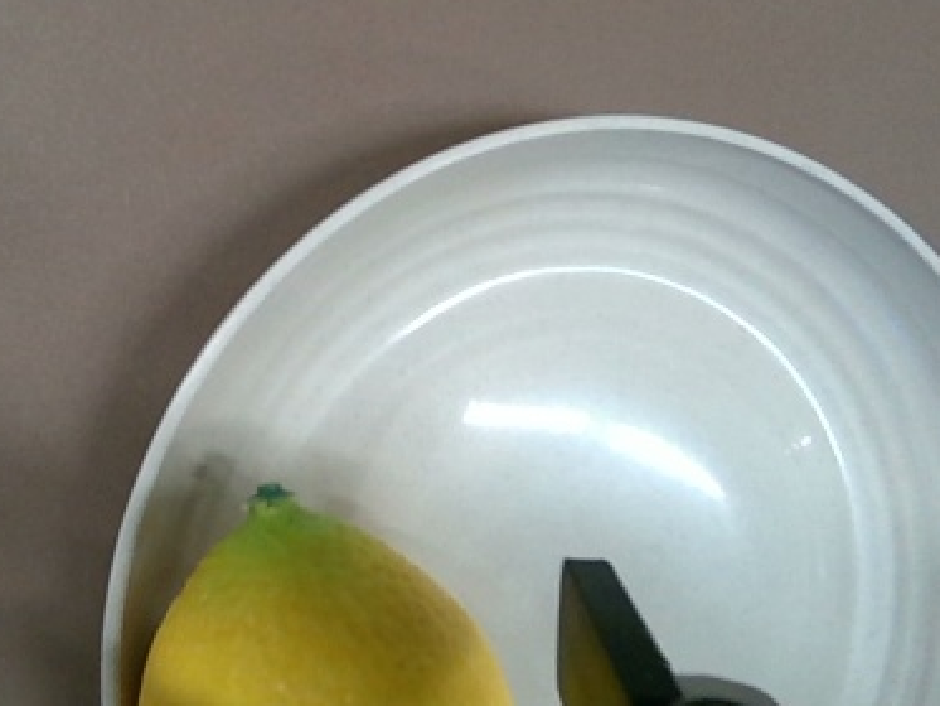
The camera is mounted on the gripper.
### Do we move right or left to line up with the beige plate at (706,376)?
right

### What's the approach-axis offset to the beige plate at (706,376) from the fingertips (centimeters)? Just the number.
4.2

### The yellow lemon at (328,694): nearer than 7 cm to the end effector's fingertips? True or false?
true

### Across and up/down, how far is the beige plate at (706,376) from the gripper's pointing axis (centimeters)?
8.8 to the right, then 2.9 up

